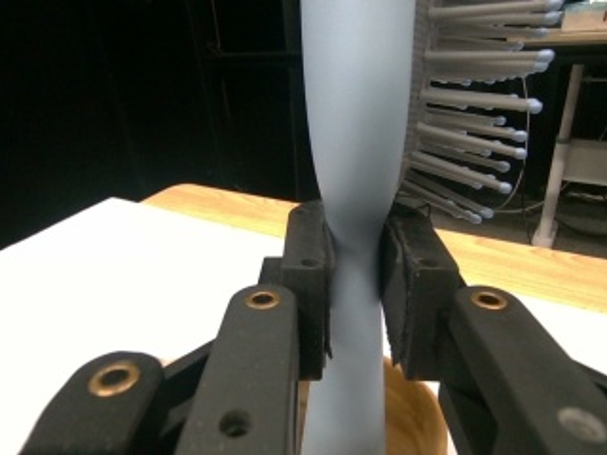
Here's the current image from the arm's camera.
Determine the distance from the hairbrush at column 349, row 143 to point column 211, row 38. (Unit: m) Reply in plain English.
It comes to 1.322m.
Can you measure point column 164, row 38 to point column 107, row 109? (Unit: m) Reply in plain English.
Best guess: 0.274m.
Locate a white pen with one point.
No white pen in view, so I can't say.
